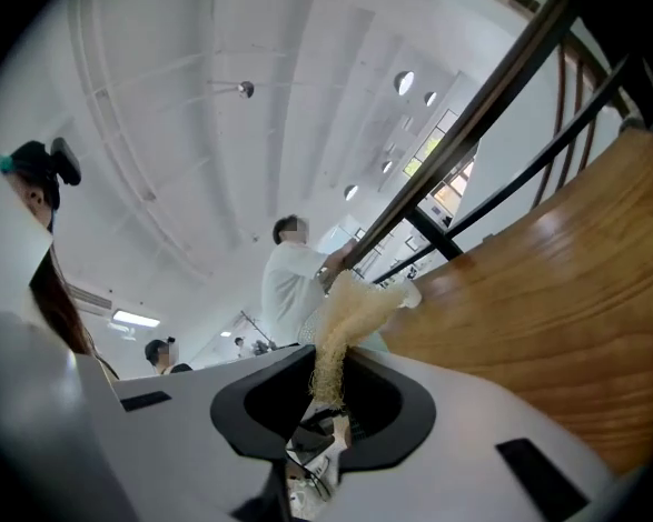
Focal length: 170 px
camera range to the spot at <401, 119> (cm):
358
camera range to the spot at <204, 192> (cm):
222
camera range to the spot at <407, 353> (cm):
36
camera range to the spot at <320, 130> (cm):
300
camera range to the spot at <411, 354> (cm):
35
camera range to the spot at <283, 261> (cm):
94
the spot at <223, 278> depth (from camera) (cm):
350
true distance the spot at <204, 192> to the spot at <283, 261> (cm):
238
